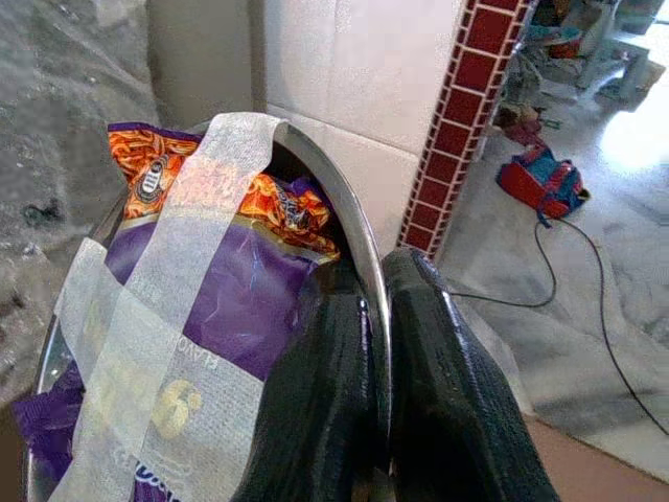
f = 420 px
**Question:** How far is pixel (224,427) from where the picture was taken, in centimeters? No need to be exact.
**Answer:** 10 centimeters

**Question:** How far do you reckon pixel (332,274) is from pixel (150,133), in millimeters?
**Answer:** 96 millimeters

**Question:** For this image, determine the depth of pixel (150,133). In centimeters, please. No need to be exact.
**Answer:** 15 centimeters

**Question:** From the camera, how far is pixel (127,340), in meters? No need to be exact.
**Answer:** 0.12 meters

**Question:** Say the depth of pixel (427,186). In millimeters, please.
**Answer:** 670 millimeters

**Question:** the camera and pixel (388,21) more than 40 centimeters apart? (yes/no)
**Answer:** yes

